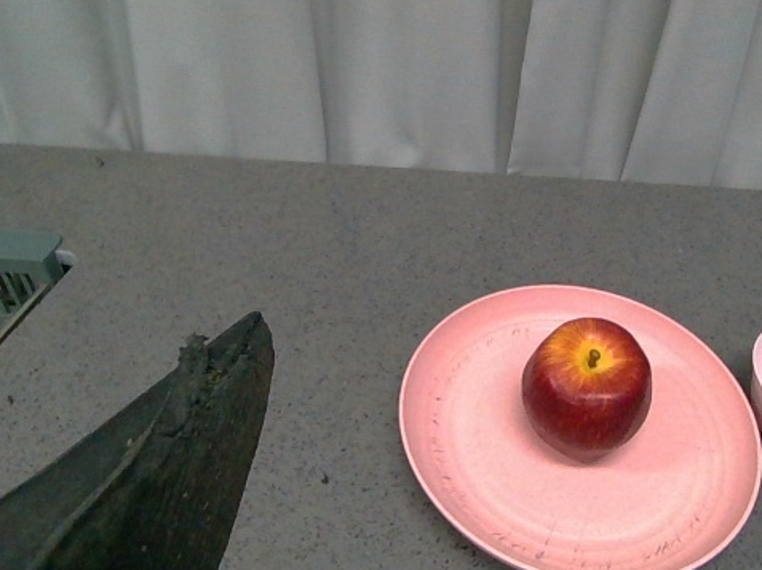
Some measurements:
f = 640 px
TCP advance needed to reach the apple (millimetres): 190
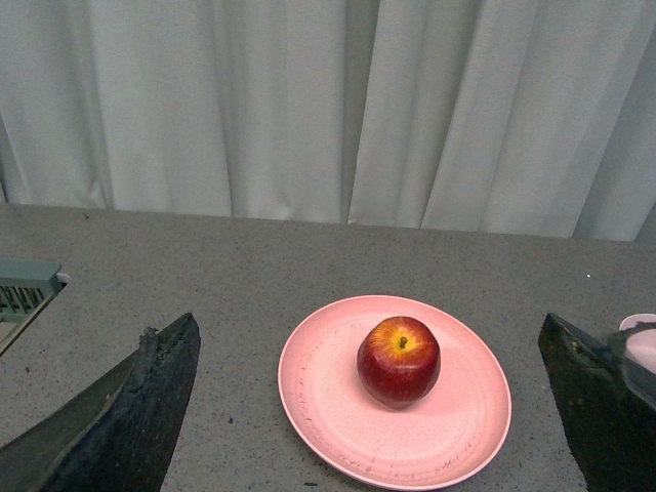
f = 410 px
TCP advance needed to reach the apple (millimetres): 194
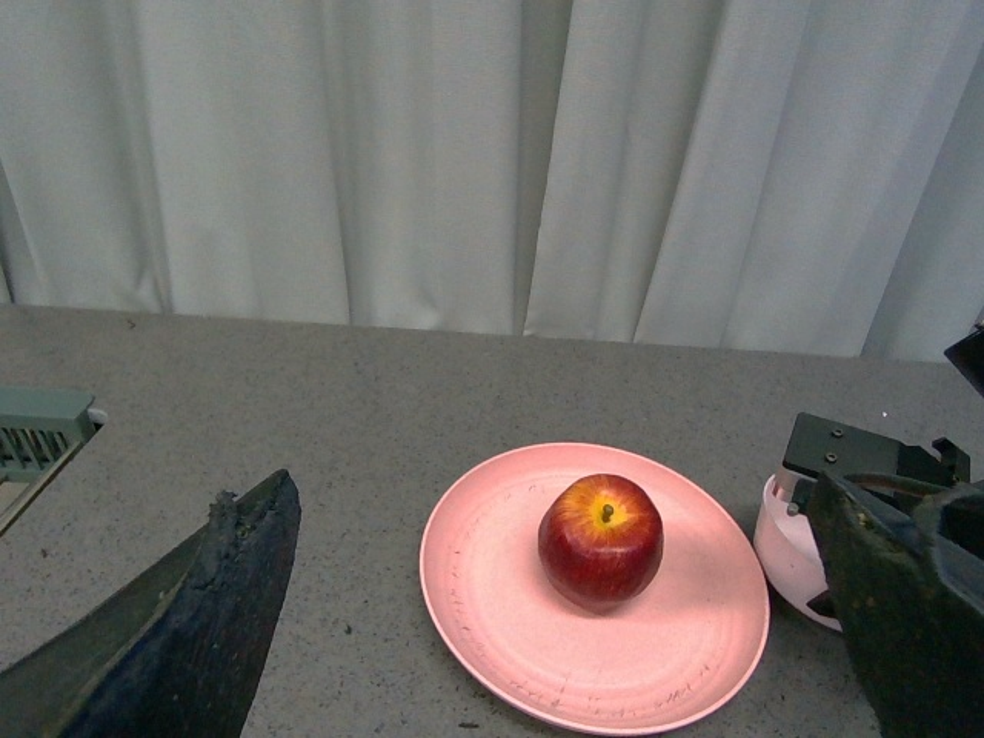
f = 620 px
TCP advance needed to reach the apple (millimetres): 189
